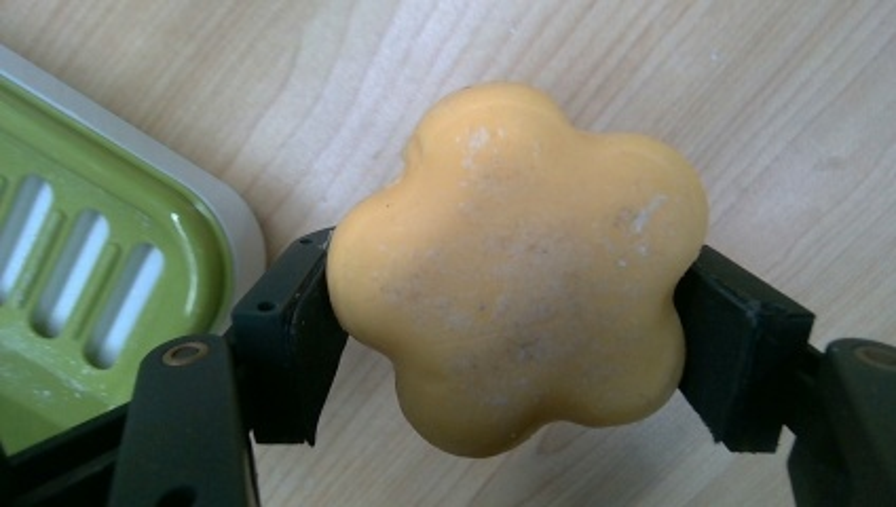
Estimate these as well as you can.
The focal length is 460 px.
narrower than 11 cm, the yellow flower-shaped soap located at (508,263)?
yep

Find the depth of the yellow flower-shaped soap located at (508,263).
That's 7.0 cm.

